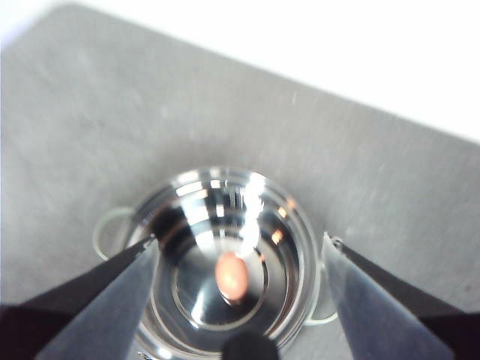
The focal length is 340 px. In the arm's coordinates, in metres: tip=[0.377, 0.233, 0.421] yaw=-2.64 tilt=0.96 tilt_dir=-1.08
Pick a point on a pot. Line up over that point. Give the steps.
Pot: at (225, 174)
Spot straight below the gripper: below the picture
Error right in the picture: about -0.022 m
Error up in the picture: about 0.199 m
Picture right, in the arm's axes = (cos(yaw), sin(yaw)) = (cos(-2.64), sin(-2.64)) = (-0.877, -0.481)
Picture up, in the arm's axes = (-sin(yaw), cos(yaw)) = (0.481, -0.877)
Move = error right * picture right + error up * picture up = -0.022 * (-0.877, -0.481) + 0.199 * (0.481, -0.877) = (0.115, -0.164) m
Goal = tip + move = (0.377, 0.233) + (0.115, -0.164) = (0.492, 0.069) m
Distance to move = sqrt(0.115^2 + (-0.164)^2) = 0.200 m
Lined up to begin with (within 0.02 m)? 0.200 >= 0.02, so no
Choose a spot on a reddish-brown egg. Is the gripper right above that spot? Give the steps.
Reddish-brown egg: at (232, 275)
Spot straight below the gripper: below the picture
Error right in the picture: about -0.011 m
Error up in the picture: about 0.094 m
Picture right, in the arm's axes = (cos(yaw), sin(yaw)) = (cos(-2.64), sin(-2.64)) = (-0.877, -0.481)
Picture up, in the arm's axes = (-sin(yaw), cos(yaw)) = (0.481, -0.877)
Move = error right * picture right + error up * picture up = -0.011 * (-0.877, -0.481) + 0.094 * (0.481, -0.877) = (0.055, -0.077) m
Goal = tip + move = (0.377, 0.233) + (0.055, -0.077) = (0.432, 0.156) m
Distance to move = sqrt(0.055^2 + (-0.077)^2) = 0.095 m
Lined up (within 0.02 m)? 0.095 >= 0.02, so no
